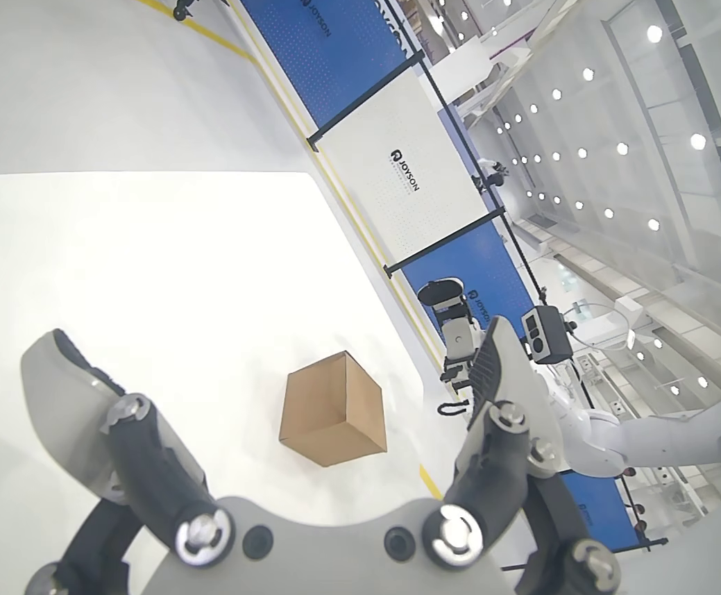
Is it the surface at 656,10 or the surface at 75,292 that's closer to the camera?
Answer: The surface at 75,292.
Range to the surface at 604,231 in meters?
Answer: About 6.59m.
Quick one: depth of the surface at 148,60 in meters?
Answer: About 1.45m.
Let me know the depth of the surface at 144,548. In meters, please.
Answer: About 0.18m.
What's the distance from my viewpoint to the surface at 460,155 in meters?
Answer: About 2.86m.
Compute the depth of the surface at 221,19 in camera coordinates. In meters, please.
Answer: About 2.58m.
